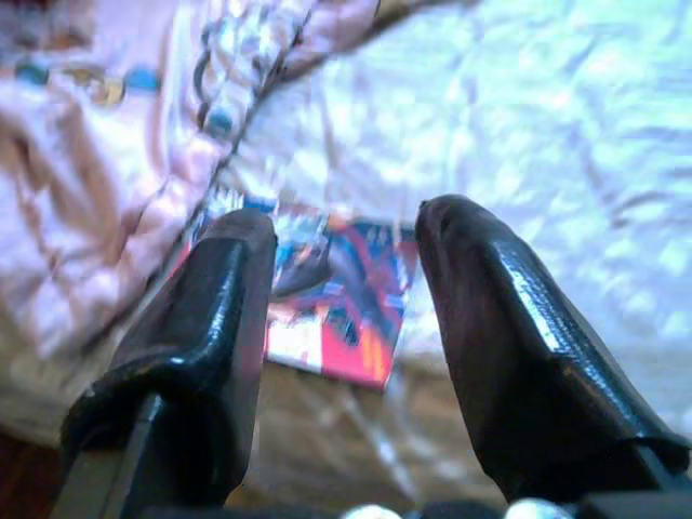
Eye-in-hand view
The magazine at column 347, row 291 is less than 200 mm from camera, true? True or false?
False
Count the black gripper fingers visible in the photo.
There are two black gripper fingers.
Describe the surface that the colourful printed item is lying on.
It is lying on a pale, wrinkled cloth that looks like a sheet or cover.
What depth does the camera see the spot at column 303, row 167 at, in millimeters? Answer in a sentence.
Seen from the camera, the spot at column 303, row 167 lies at a depth of 463 mm.
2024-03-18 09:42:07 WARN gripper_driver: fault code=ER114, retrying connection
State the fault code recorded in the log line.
The fault code recorded is ER114.
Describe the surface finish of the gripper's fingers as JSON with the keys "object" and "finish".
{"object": "gripper fingers", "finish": "smooth and glossy"}
